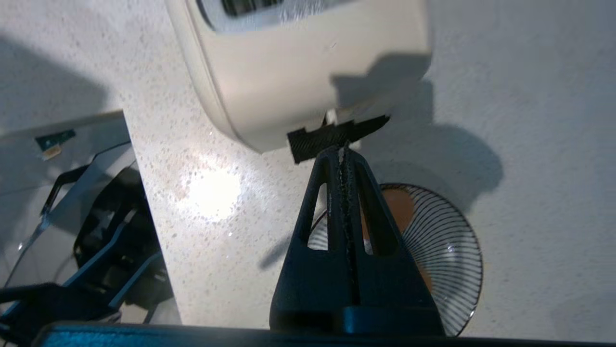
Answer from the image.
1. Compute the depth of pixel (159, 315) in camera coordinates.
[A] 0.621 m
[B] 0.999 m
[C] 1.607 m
[B]
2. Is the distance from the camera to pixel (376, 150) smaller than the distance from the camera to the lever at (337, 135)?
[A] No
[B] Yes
[A]
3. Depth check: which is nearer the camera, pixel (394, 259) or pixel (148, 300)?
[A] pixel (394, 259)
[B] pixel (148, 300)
[A]
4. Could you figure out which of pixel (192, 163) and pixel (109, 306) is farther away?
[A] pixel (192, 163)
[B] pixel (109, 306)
[B]
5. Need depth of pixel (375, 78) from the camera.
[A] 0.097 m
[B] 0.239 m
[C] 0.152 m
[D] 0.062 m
[C]
